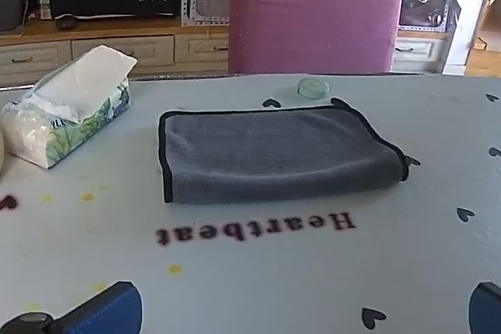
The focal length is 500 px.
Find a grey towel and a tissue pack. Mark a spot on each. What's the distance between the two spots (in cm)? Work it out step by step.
Grey towel: pixel (271, 155), depth ≈ 62.7 cm
Tissue pack: pixel (71, 104), depth ≈ 57.3 cm
Offset across the image ≈ 25.9 cm
Depth offset = 62.7 - 57.3 = 5.4 cm
Distance = √(offset across the image² + depth offset²) = √(25.9² + 5.4²) = 26.5 cm
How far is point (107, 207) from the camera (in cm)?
52.5
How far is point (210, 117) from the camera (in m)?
0.68
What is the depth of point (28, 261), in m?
0.45
